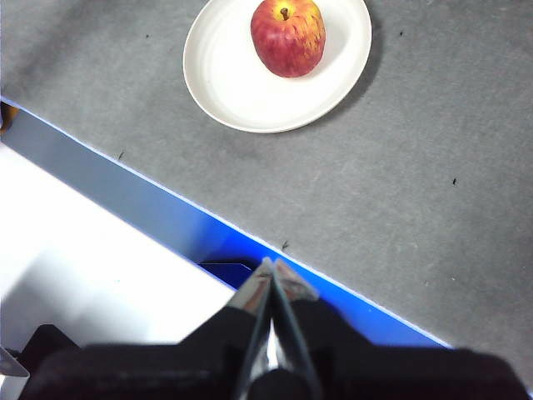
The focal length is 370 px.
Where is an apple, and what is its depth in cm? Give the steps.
Location: (287, 29)
Edges: (252, 38), (325, 38)
Span in pixels = 325 - 252 = 73 px
Physical span ≈ 6.9 cm
Depth = focal length * physical span / span in pixels = 370 * 6.9 / 73 = 35.0 cm
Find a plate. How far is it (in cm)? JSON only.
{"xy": [230, 83], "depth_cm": 41.5}
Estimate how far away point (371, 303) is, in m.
0.326
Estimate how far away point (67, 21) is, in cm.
50.4
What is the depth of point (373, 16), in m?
0.398
